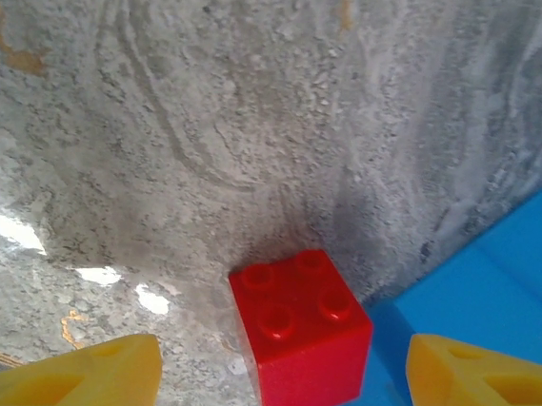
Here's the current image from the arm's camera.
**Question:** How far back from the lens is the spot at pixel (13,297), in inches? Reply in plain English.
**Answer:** It's roughly 3.7 in from the lens.

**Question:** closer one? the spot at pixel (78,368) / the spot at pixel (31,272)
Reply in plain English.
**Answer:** It's the spot at pixel (78,368).

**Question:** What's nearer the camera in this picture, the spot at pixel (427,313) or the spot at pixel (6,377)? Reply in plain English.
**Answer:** That would be the spot at pixel (6,377).

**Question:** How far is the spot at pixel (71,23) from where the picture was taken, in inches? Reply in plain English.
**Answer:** It's about 2.6 in away.

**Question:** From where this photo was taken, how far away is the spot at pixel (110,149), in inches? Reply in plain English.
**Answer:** That's 3.2 in.

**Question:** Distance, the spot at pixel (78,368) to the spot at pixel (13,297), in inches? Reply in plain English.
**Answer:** Estimated: 1.4 in.

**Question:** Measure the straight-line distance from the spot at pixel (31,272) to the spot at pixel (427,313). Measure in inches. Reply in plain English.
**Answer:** approx 4.9 in

